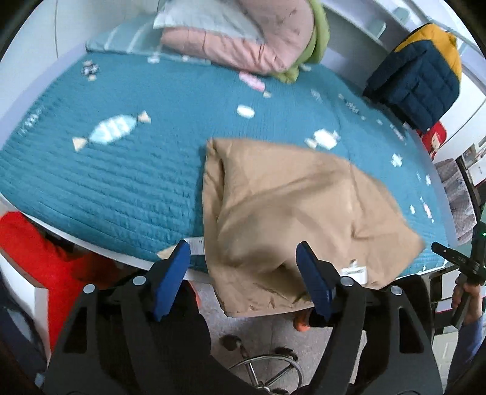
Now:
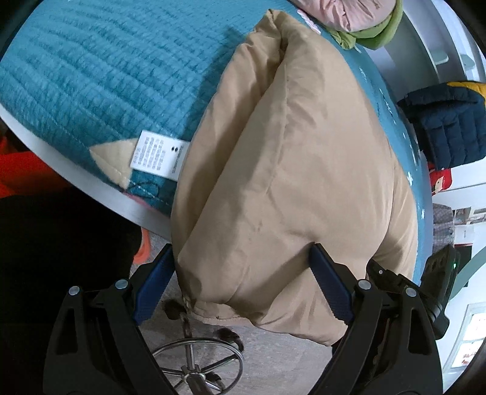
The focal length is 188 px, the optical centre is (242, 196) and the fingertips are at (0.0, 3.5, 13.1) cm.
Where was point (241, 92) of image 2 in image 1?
[212, 203]
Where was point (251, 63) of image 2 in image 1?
[211, 184]
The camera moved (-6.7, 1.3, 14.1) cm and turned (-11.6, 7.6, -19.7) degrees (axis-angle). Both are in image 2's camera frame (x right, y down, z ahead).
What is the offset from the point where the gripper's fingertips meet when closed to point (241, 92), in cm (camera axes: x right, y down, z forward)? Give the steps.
Same point in image 1: (212, 203)
Lens distortion: too large to triangulate
Estimated depth ~ 11.9 cm
Right of the camera ~ -0.1 cm
Down from the camera ~ -7.4 cm
Offset = (right, down, depth) - fingertips = (-0.1, -7.4, 11.9) - (0.0, 3.5, 13.1) = (-0.1, -10.9, -1.2) cm
If I closed now, would that point be between the fingertips? no
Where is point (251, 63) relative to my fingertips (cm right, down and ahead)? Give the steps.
Same point in image 1: (211, 184)
Lens distortion: too large to triangulate
Estimated depth ~ 12.3 cm
Right of the camera ~ 0.7 cm
Down from the camera ~ -10.7 cm
Offset = (right, down, depth) - fingertips = (0.7, -10.7, 12.3) - (0.0, 3.5, 13.1) = (0.7, -14.2, -0.8) cm
If I closed now, would that point be between the fingertips? no
